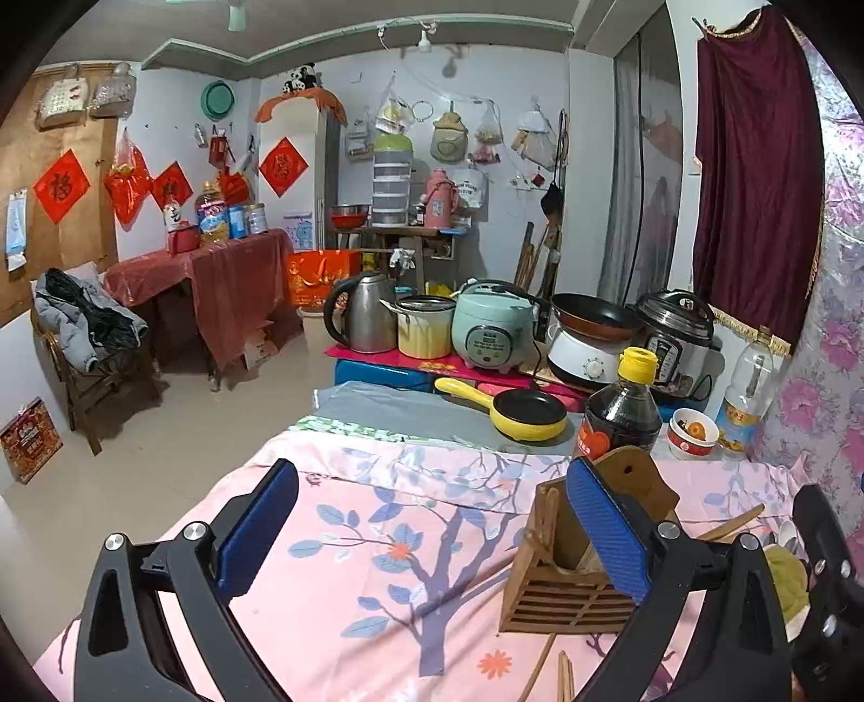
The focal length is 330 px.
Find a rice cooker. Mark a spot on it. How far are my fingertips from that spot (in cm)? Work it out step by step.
Where the fingertips would meet: pixel (433, 454), depth ≈ 13.1 cm
Rice cooker: pixel (493, 323), depth ≈ 77.7 cm
Ahead = object depth - fingertip depth = 77.7 - 13.1 = 64.6 cm
Right of the fingertips ≈ 14.2 cm
Down from the fingertips ≈ -14.1 cm
Straight-line distance = √(ahead² + right² + down²) = √(64.6² + 14.2² + (-14.1)²) = 67.6 cm
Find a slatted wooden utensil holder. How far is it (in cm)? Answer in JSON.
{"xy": [559, 588], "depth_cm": 21.4}
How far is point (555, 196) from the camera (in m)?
1.87
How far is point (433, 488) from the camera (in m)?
0.44
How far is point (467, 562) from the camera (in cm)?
32.8
